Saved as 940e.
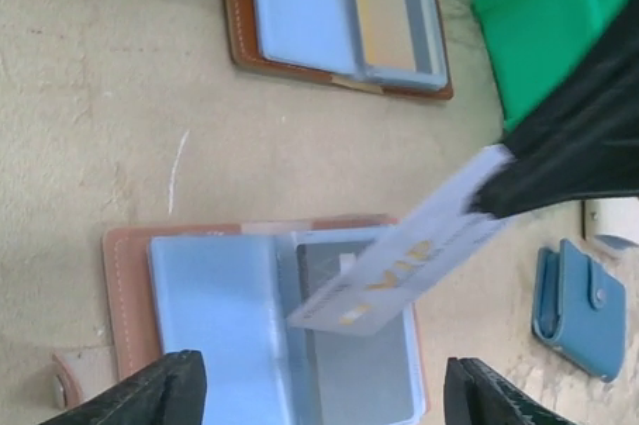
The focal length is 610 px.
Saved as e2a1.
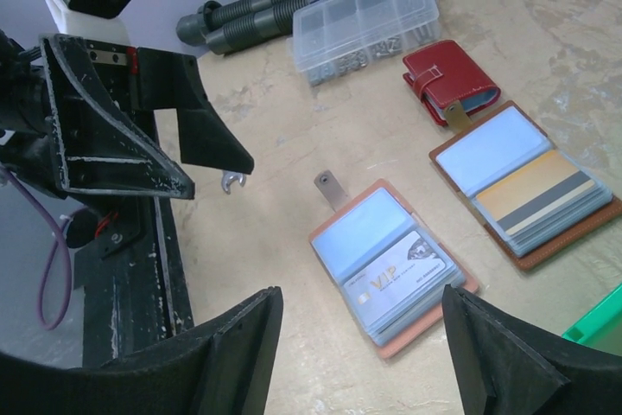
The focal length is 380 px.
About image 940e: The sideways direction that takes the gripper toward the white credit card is right.
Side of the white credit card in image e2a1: right.
